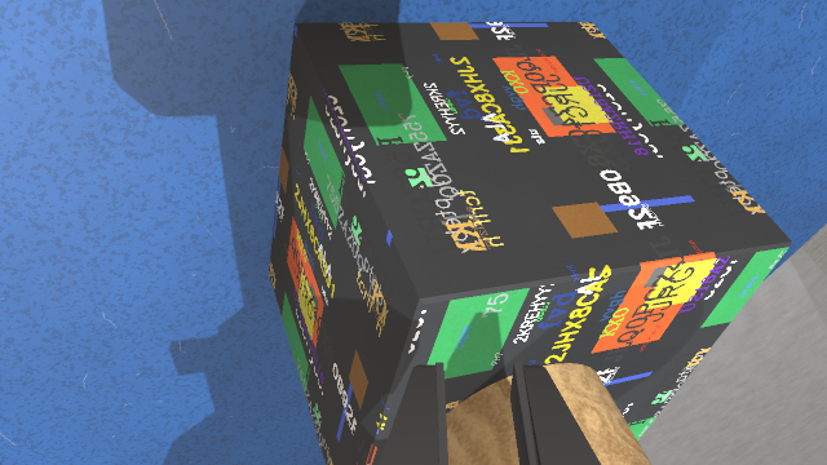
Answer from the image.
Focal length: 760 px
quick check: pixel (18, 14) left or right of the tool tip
Left.
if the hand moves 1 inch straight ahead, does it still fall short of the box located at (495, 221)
Yes.
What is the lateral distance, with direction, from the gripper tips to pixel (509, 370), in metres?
Right 0.011 metres.
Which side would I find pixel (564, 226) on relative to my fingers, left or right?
Right.
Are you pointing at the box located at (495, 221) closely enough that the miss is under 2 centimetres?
Yes.
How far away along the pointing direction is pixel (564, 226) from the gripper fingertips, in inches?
Around 1.7 inches.
